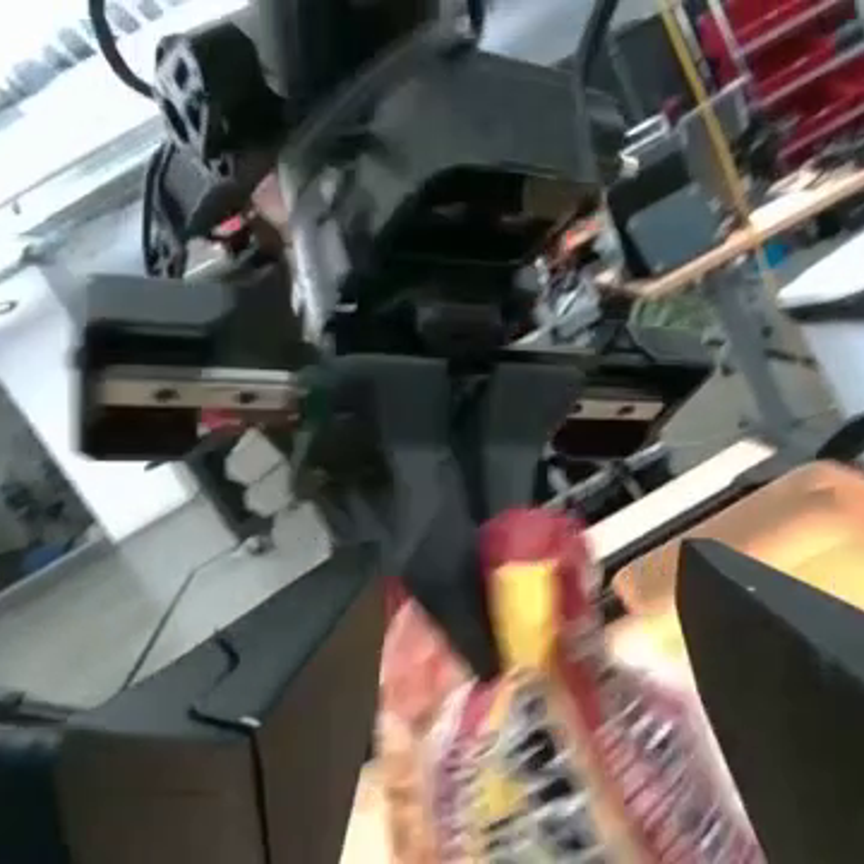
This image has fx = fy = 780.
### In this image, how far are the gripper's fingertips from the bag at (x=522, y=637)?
Around 1.8 in.

